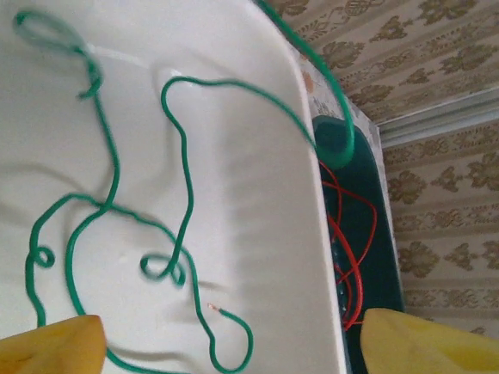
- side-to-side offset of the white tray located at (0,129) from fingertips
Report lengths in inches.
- 4.0 inches left
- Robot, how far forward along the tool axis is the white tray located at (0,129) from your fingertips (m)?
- approximately 0.075 metres
